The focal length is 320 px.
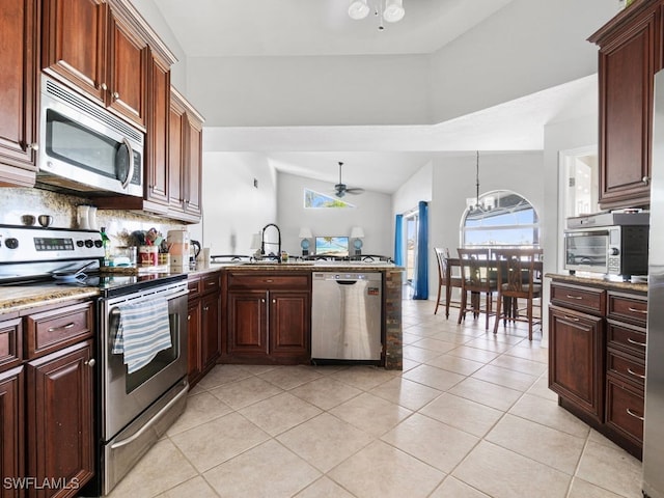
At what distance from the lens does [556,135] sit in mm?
3279

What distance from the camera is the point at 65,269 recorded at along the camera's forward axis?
1723 mm

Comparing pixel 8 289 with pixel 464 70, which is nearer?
pixel 8 289

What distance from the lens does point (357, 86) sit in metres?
3.15

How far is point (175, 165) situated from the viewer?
251 centimetres

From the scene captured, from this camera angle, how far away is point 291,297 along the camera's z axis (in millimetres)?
2744

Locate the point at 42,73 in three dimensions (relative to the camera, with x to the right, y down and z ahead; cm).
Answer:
(-119, -72, 131)

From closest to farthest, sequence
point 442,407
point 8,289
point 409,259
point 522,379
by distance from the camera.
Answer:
1. point 8,289
2. point 442,407
3. point 522,379
4. point 409,259

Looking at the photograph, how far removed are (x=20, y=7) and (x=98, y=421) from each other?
5.34 ft

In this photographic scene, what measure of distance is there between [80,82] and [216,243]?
2.97 meters

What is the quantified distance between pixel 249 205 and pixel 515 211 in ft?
16.3

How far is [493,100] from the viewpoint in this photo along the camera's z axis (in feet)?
9.11

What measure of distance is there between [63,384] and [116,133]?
1306 millimetres

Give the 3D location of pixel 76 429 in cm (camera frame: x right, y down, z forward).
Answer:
(-97, 68, 121)

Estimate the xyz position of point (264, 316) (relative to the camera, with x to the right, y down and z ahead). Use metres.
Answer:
(-0.59, 0.59, 2.75)

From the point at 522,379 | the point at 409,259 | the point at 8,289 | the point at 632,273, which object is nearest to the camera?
the point at 8,289

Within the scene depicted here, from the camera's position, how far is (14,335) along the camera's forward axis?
99 cm

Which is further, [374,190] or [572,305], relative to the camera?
[374,190]

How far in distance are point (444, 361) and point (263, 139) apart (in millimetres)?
2979

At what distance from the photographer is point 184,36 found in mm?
2924

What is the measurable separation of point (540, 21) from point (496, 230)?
4058mm

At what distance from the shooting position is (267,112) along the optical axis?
319cm

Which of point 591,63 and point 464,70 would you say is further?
point 464,70
